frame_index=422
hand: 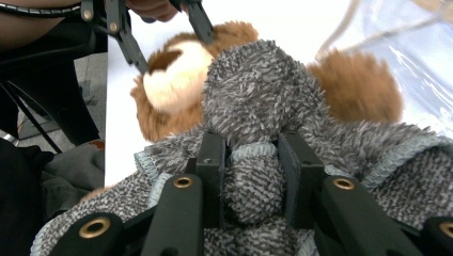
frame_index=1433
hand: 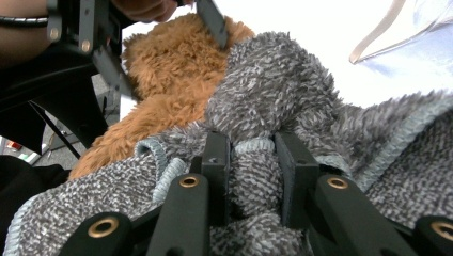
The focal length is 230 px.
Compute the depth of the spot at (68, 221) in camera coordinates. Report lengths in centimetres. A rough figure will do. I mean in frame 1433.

8 cm.

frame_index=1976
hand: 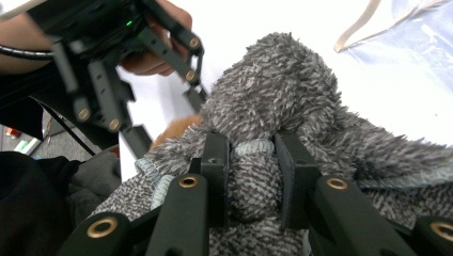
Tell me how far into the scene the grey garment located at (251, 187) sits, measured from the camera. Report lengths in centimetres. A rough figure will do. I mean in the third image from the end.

8 cm.

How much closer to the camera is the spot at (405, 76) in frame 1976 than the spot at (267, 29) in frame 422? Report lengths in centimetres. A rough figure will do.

12 cm.

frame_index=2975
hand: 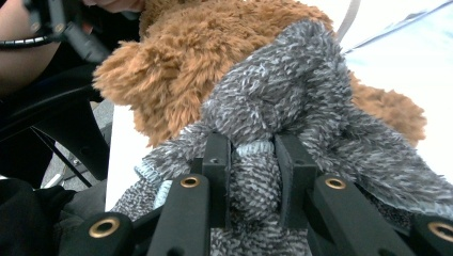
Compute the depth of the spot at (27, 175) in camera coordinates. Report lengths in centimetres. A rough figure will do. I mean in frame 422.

27 cm.

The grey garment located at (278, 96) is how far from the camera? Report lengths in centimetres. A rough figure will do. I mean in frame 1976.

10 cm.

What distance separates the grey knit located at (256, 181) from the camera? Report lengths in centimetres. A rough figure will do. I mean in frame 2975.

8 cm.

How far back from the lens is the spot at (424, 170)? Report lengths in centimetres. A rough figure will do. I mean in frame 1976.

8 cm.

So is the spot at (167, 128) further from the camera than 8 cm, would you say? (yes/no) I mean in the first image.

Yes.

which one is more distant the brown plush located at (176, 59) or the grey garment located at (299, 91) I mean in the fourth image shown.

The brown plush.

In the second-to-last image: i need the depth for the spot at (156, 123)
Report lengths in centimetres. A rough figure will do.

29 cm.

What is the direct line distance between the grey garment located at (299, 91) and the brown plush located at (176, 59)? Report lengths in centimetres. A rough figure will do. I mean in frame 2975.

10 cm.

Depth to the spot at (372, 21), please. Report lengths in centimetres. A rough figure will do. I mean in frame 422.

35 cm.

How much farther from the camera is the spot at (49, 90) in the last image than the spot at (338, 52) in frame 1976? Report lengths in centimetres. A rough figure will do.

10 cm.

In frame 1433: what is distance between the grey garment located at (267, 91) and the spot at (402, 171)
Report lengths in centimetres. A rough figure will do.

6 cm.

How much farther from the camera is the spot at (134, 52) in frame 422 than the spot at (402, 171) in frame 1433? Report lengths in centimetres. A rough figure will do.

9 cm.

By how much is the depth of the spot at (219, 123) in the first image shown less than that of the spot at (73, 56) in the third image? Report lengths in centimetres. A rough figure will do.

6 cm.

